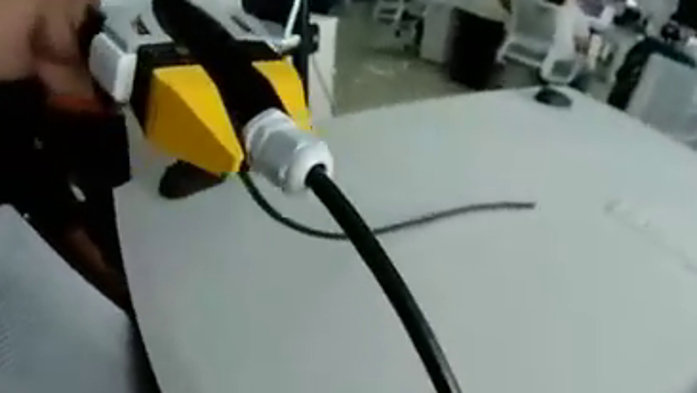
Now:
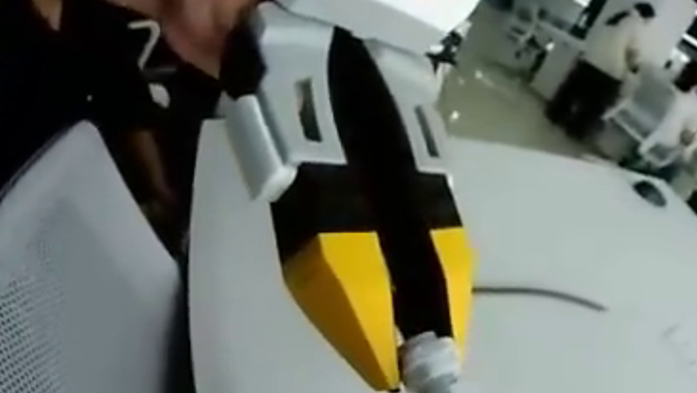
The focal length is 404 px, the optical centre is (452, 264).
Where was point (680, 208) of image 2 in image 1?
[590, 104]
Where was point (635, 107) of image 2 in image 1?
[522, 37]
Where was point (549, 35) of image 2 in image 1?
[421, 3]
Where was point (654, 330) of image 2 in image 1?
[594, 209]
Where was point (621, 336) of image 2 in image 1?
[561, 223]
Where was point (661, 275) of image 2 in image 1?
[587, 162]
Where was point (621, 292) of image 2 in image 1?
[549, 187]
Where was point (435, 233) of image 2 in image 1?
moved
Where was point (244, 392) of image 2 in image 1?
[209, 390]
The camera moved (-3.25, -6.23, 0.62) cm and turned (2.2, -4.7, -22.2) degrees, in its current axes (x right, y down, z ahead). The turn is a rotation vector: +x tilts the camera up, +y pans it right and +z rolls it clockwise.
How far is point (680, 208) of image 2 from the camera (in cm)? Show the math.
Match in image 1: (590, 104)
Lens distortion: too large to triangulate
Estimated depth ~ 100.4 cm
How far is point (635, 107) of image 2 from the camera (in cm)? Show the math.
Match in image 1: (522, 37)
Lens distortion: too large to triangulate
Estimated depth ~ 267.3 cm
